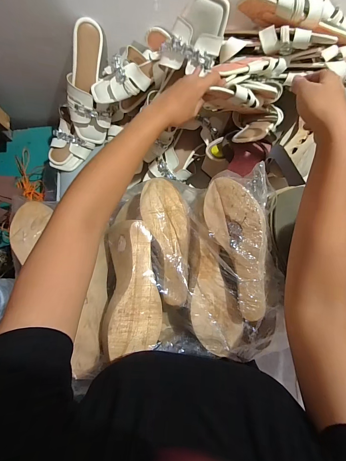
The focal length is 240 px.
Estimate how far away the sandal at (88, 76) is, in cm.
54.1
